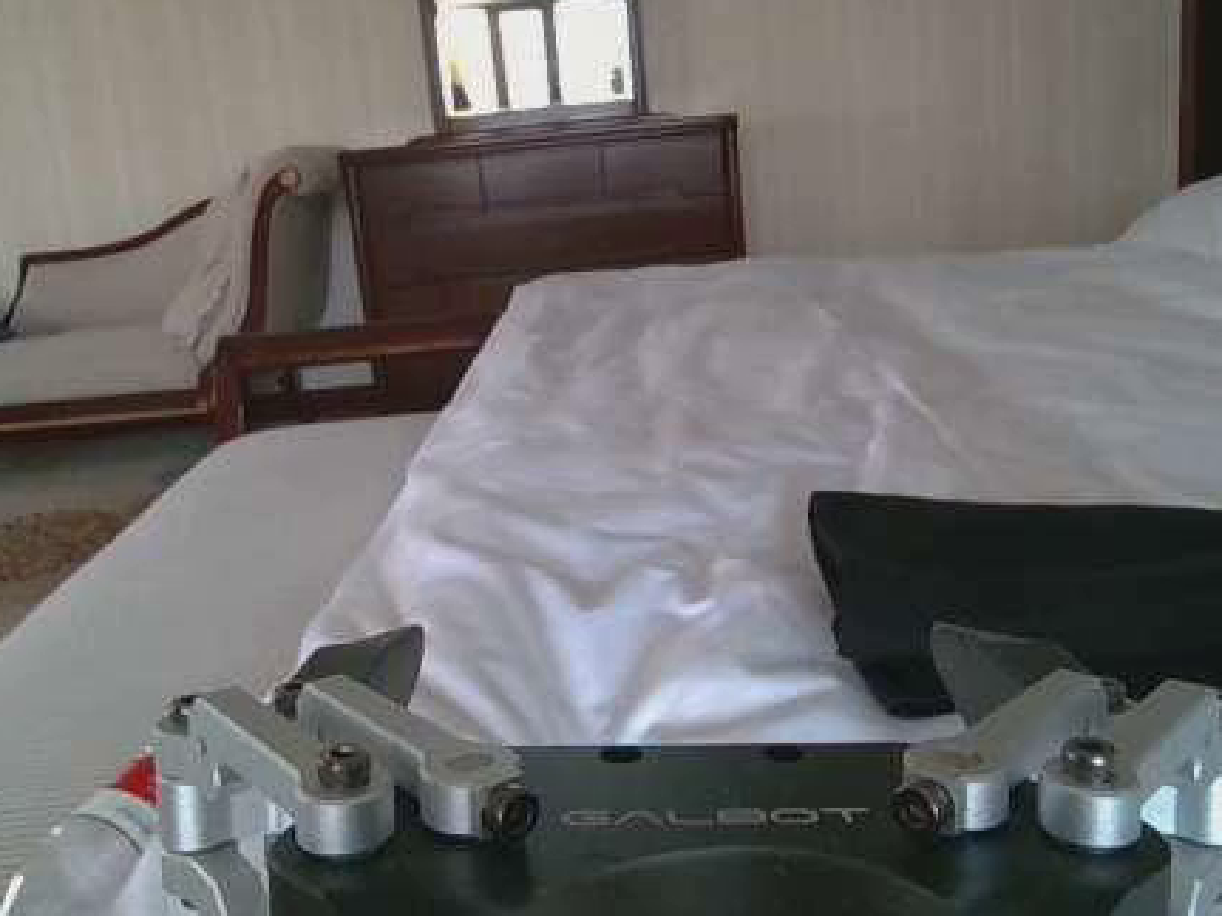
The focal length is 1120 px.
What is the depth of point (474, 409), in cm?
112.4
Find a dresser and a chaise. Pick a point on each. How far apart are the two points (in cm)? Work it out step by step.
Dresser: pixel (460, 219), depth ≈ 330.4 cm
Chaise: pixel (228, 279), depth ≈ 309.8 cm
Difference across the image ≈ 64.6 cm
Depth difference = 330.4 − 309.8 = 20.6 cm
Straight-line distance = √(difference across the image² + depth difference²) = √(64.6² + 20.6²) = 67.8 cm
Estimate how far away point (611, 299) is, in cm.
159.2
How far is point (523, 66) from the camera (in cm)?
363.8
